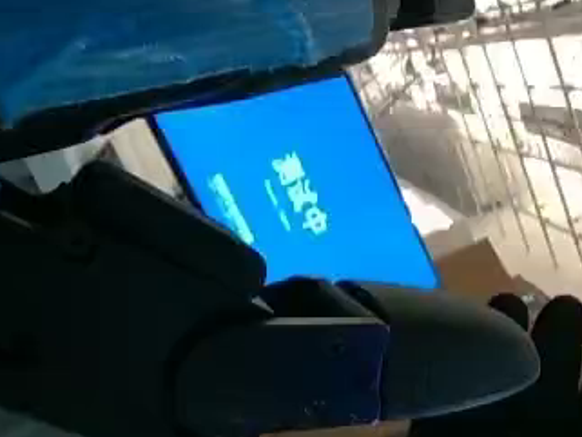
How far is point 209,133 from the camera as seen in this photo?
1266 mm

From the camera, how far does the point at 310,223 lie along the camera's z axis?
133.2cm

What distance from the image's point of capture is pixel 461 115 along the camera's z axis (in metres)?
5.428

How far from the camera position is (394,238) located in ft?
4.488

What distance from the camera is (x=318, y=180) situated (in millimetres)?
1315

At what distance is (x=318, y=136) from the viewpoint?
4.258ft
